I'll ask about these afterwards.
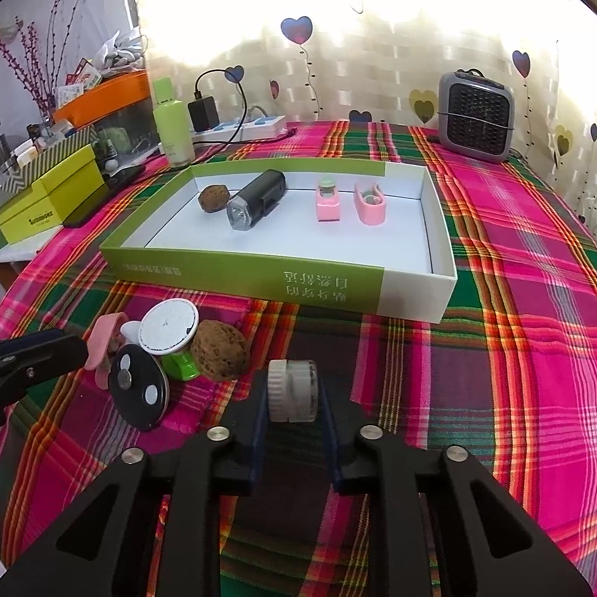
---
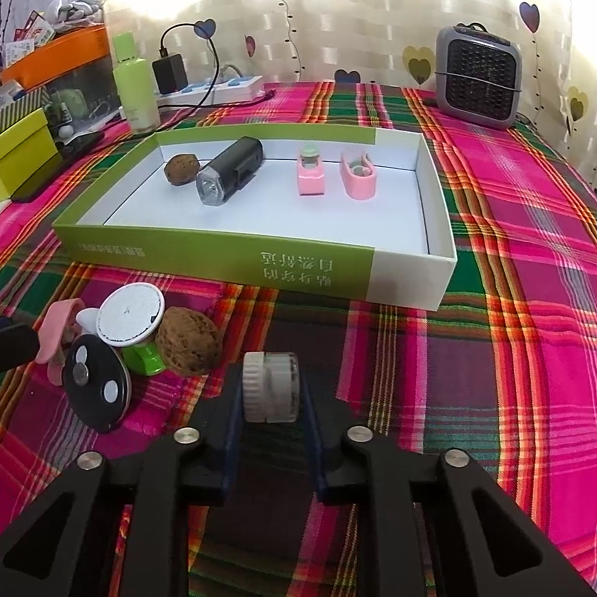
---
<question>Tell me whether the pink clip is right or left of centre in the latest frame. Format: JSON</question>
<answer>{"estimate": "left"}</answer>
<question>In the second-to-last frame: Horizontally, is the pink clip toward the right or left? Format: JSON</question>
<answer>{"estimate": "left"}</answer>
